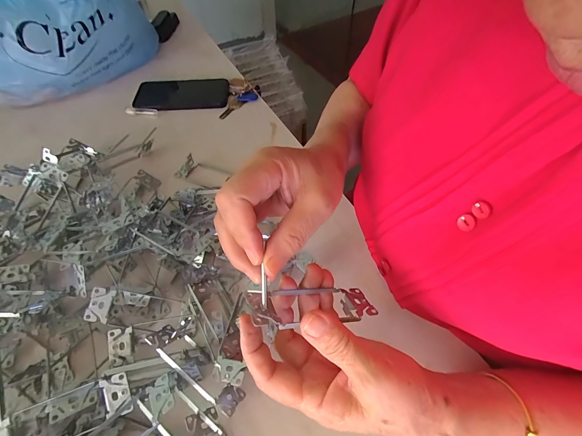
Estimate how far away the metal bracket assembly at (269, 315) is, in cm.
23.0
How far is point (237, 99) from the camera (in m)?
0.526
